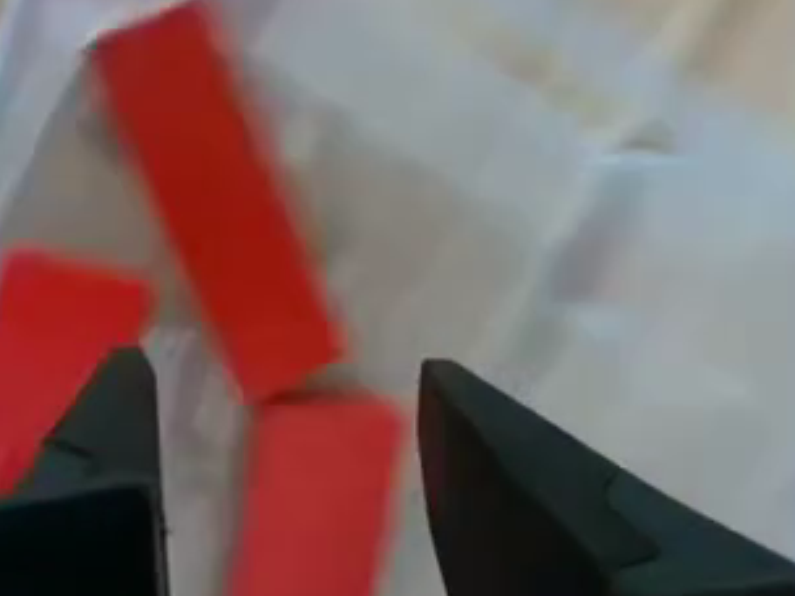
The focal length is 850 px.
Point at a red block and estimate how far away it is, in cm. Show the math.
Pixel: (166, 74)
Opposite edges: (142, 23), (297, 383)
Size in the image = sqrt((297 - 142)**2 + (383 - 23)**2) = 392 px
True size ~ 7.3 cm
Depth = focal length * true size / size in the image = 850 * 7.3 / 392 = 15.8 cm
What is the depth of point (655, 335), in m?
0.21
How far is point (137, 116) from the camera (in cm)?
15.3
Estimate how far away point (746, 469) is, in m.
0.22
